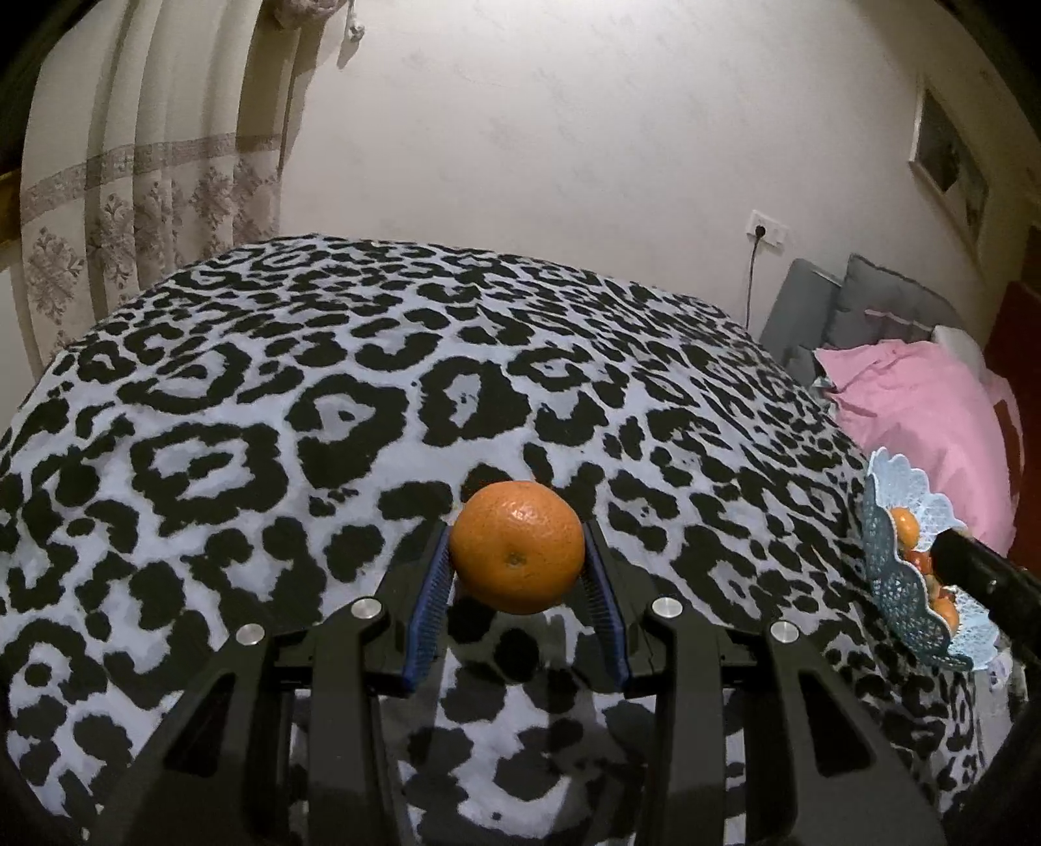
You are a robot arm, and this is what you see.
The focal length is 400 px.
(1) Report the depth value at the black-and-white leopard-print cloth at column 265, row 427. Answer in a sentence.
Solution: Its depth is about 183 mm.
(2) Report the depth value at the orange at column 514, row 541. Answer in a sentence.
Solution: Its depth is about 100 mm.
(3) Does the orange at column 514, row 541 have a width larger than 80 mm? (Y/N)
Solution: N
